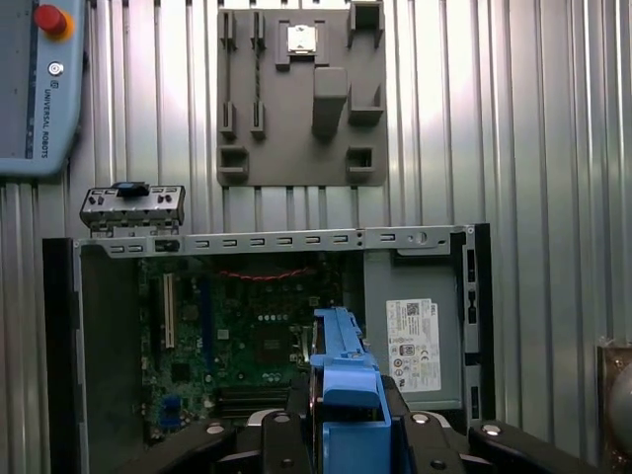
Give the depth of the teach pendant located at (44, 88) relative to the camera. Reply in plain English. The depth at the teach pendant located at (44, 88) is 44.8 cm.
Is the small bracket located at (132, 205) nearer to the camera than the spot at pixel (207, 194), or the other way round? Reply in plain English. Comparing the spot at pixel (207, 194) with the small bracket located at (132, 205), the nearer to the camera is the small bracket located at (132, 205).
farther from camera: the grey fixture block located at (301, 95) or the grey power supply located at (410, 316)? Reply in plain English. Depth comparison of the grey fixture block located at (301, 95) and the grey power supply located at (410, 316): the farther is the grey fixture block.
Estimate depth: the spot at pixel (421, 222). Reply in plain English. The distance from the camera to the spot at pixel (421, 222) is 48.8 cm.
